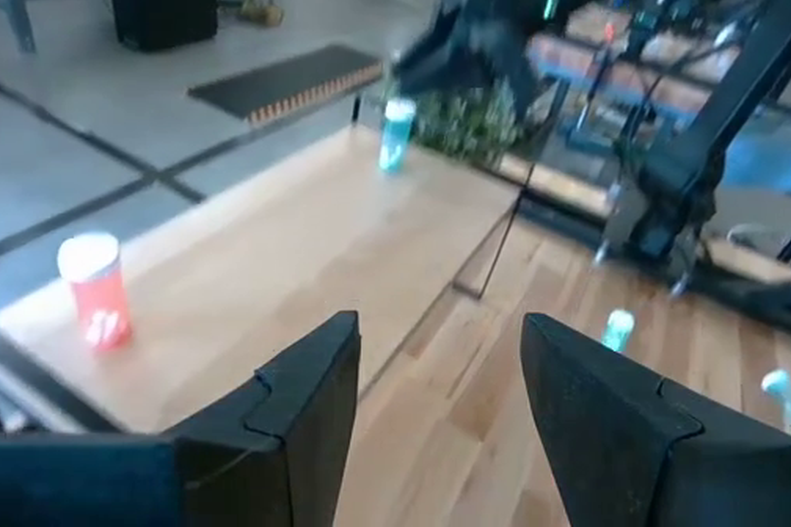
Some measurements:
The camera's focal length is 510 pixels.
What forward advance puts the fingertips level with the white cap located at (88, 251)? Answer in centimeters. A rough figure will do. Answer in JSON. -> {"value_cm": 14}
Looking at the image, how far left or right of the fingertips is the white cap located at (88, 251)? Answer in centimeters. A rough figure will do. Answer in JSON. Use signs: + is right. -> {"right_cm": -17}
